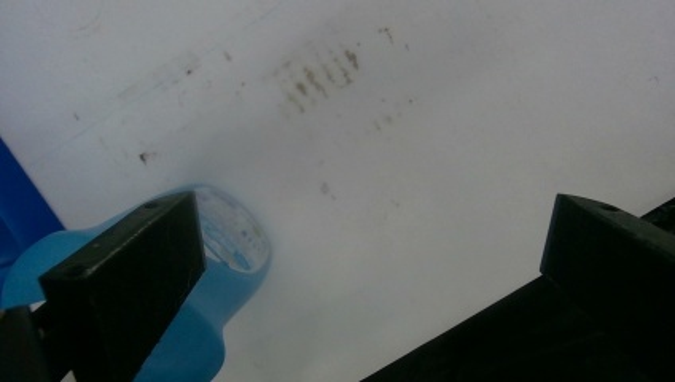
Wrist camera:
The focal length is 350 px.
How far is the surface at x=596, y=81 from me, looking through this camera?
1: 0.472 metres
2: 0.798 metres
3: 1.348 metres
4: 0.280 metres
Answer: 4: 0.280 metres
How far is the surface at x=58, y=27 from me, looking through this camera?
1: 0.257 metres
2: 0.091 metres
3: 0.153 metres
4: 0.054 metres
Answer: 1: 0.257 metres
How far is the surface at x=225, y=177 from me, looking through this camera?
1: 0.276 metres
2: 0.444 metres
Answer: 1: 0.276 metres
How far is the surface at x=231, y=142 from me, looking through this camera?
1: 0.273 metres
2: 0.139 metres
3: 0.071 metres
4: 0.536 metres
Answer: 1: 0.273 metres
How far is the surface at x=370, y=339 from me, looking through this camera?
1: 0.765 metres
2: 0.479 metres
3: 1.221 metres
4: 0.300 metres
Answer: 4: 0.300 metres
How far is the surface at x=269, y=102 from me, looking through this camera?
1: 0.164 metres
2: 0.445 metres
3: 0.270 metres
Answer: 3: 0.270 metres
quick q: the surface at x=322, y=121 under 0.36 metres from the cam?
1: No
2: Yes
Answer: 2: Yes
